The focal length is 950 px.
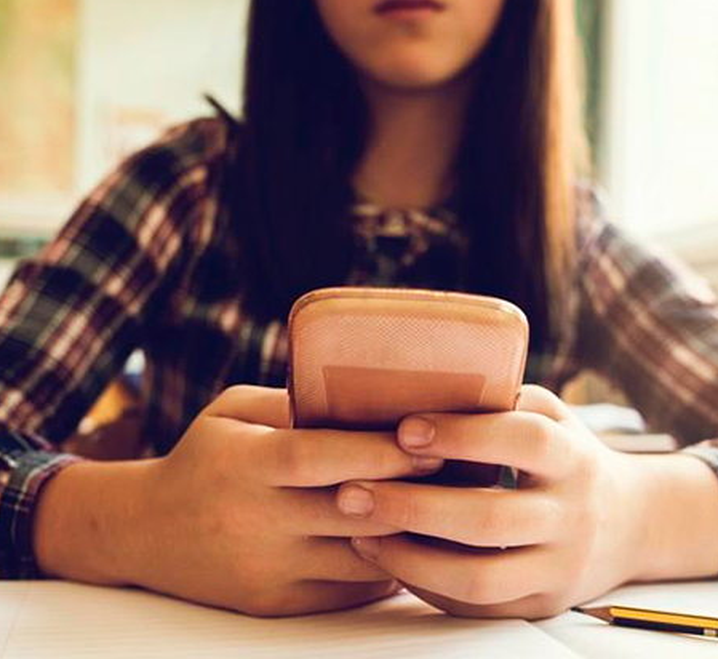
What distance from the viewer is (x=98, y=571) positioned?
48 cm

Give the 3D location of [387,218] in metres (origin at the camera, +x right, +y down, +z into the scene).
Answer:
(0.03, -0.10, 0.83)

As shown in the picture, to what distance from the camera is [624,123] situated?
2346mm

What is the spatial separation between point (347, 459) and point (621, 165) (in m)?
2.11

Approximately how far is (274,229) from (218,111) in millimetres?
164

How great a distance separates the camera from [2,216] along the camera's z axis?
9.45 ft

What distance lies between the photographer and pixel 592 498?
427 mm

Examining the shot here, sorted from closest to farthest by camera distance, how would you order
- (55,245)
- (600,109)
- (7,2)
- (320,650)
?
1. (320,650)
2. (55,245)
3. (600,109)
4. (7,2)

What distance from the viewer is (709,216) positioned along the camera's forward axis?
203 cm

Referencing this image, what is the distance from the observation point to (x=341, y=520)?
404mm

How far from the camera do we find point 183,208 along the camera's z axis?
0.79 meters

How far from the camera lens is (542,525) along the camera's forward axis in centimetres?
40

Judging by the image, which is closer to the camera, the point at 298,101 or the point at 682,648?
the point at 682,648

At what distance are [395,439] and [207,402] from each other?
0.41 meters

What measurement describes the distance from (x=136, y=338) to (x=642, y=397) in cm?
44

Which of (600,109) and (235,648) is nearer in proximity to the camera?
(235,648)

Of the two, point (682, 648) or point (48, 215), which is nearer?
point (682, 648)

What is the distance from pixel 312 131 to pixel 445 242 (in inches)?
6.0

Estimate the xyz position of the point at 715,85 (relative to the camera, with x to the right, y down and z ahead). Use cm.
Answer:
(78, -53, 206)

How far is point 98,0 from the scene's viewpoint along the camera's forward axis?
2955 millimetres

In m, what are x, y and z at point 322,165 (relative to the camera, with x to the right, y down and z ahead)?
(-0.03, -0.14, 0.82)

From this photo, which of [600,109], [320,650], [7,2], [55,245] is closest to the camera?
[320,650]

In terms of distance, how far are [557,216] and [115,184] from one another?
1.25 ft
